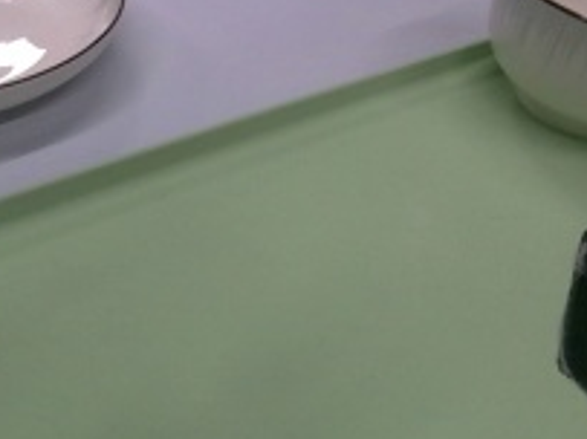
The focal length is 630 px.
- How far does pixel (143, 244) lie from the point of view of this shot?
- 22.4 cm.
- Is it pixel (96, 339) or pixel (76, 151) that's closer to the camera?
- Pixel (96, 339).
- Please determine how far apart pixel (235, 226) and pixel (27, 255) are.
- 7.7 cm.
